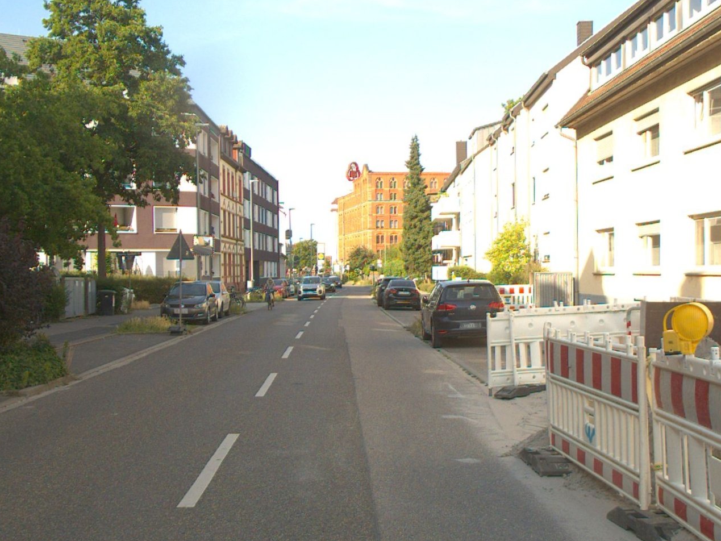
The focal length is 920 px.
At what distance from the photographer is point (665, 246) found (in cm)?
2310

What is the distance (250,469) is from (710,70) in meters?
16.4

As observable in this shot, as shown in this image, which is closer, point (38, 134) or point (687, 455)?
point (687, 455)

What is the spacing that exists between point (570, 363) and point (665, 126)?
17.0m

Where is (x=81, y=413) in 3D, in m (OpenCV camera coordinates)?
(-3.32, 1.63, 10.92)

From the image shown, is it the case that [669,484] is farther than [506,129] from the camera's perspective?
No

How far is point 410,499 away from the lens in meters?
6.42

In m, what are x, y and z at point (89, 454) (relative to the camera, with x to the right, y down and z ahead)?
(-2.46, 1.59, 8.31)

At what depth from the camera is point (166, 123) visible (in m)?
44.3

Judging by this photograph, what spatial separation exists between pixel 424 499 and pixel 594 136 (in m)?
24.3

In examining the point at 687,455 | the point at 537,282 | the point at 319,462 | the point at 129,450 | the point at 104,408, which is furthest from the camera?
the point at 537,282

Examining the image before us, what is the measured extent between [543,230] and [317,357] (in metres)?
26.9

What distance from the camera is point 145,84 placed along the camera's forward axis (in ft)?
147

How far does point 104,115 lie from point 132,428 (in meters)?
30.1

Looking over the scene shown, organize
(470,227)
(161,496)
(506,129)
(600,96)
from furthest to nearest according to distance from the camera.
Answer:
(470,227)
(506,129)
(600,96)
(161,496)

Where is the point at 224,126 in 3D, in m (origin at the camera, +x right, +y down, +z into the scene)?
(-11.54, -11.66, 78.18)

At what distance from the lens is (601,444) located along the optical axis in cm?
674

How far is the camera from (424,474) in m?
7.28

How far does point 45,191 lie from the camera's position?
34.1m

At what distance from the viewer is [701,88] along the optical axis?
21.0 m

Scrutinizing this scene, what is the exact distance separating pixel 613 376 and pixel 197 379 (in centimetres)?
906

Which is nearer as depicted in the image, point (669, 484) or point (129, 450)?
point (669, 484)

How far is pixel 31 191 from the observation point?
34027 mm
